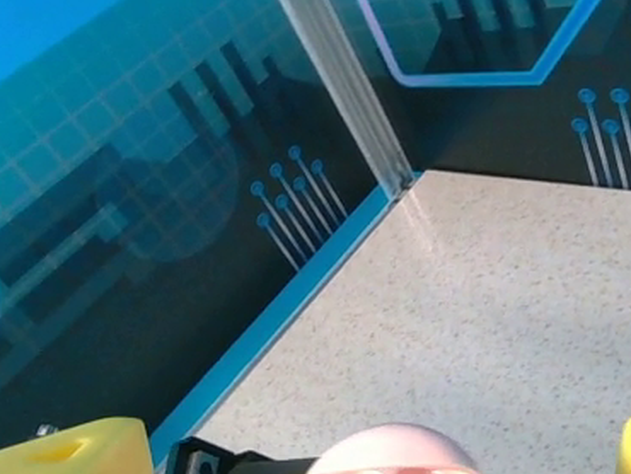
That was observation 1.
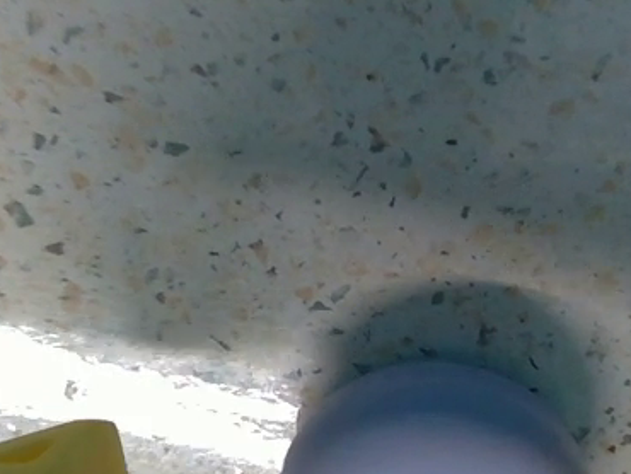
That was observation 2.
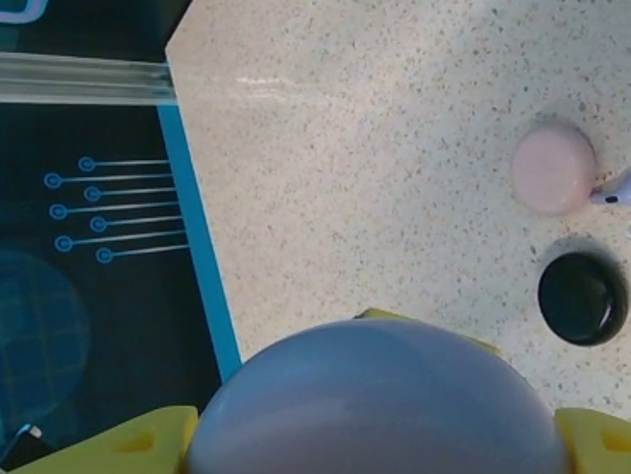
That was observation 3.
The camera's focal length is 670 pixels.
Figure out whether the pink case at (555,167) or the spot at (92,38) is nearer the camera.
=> The pink case at (555,167).
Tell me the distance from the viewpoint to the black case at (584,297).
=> 12.9 inches.
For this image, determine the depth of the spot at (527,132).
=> 14.6 inches.
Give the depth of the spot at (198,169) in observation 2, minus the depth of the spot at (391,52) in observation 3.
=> -14.0 inches.
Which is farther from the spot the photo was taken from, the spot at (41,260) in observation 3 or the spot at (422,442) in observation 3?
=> The spot at (41,260) in observation 3.
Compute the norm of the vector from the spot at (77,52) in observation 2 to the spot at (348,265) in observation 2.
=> 2.0 inches.
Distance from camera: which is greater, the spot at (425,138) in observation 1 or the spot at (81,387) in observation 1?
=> The spot at (425,138) in observation 1.
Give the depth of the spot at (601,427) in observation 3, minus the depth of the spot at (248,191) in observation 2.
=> -0.8 inches.
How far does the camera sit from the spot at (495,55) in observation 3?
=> 15.1 inches.
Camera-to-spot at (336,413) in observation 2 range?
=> 3.9 inches.
